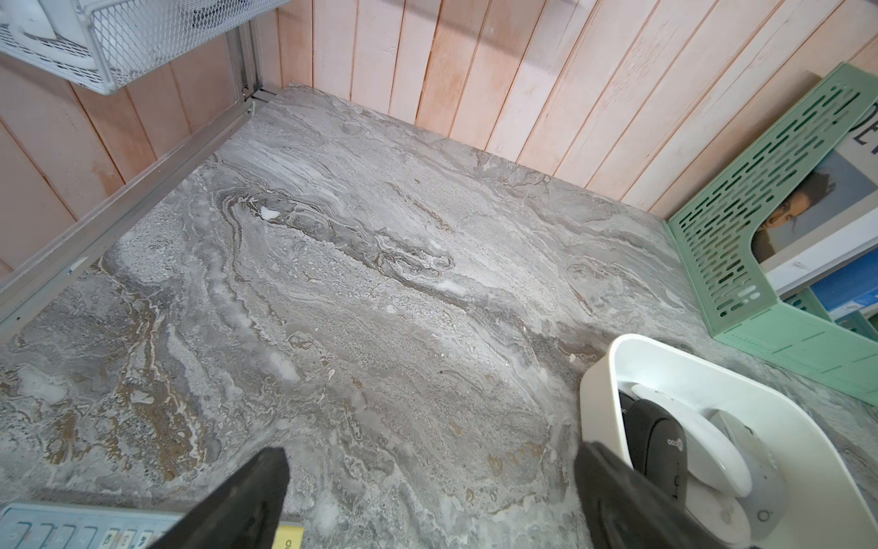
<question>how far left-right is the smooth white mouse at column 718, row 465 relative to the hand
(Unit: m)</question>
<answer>Maybe 0.244 meters right.</answer>
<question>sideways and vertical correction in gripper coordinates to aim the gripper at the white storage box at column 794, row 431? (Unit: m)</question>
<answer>It's 0.373 meters right and 0.183 meters down.</answer>
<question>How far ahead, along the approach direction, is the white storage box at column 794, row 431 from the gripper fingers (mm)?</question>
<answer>The white storage box at column 794, row 431 is 153 millimeters ahead.</answer>
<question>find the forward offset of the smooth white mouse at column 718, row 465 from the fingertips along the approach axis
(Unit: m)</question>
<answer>Estimated 0.104 meters.</answer>
